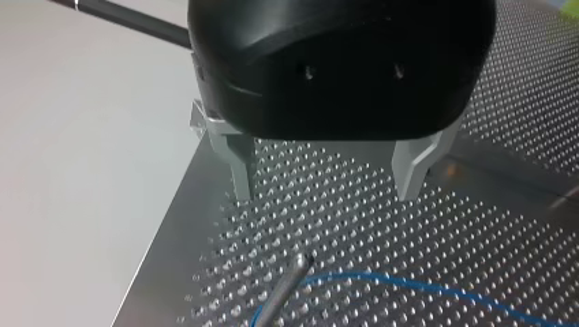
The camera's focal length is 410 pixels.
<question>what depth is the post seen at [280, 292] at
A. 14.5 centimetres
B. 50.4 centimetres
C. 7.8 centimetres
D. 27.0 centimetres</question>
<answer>D</answer>
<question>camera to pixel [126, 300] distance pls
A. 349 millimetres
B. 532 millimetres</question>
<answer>A</answer>
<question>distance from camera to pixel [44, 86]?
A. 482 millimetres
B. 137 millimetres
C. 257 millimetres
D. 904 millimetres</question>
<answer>A</answer>
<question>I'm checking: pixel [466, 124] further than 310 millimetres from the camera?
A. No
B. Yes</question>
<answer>B</answer>
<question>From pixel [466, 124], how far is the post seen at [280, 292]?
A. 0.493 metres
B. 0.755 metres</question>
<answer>A</answer>
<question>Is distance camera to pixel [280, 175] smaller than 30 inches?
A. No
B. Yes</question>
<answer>B</answer>
